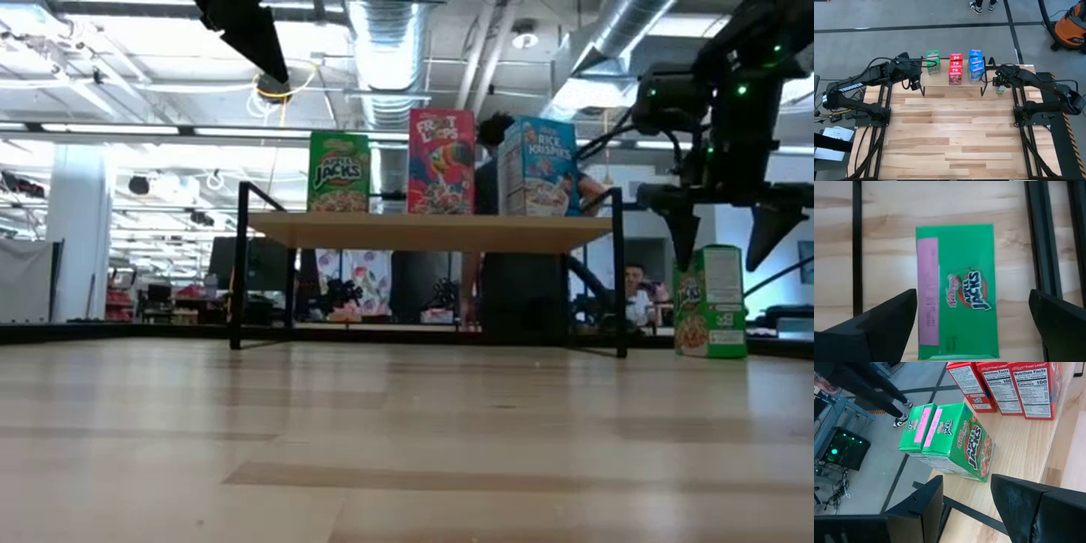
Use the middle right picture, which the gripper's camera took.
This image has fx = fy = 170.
The distance separating the black shelf leg at pixel <855, 239> from the fingertips is 18.3 cm.
